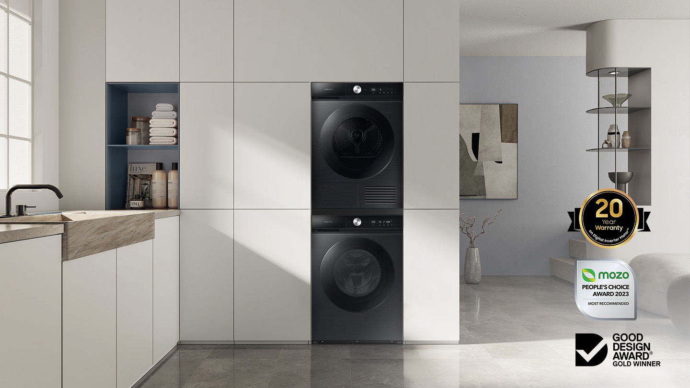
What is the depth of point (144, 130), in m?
3.22
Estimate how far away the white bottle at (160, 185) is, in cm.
314.8
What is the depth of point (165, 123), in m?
3.10
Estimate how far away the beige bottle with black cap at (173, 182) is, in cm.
315.4
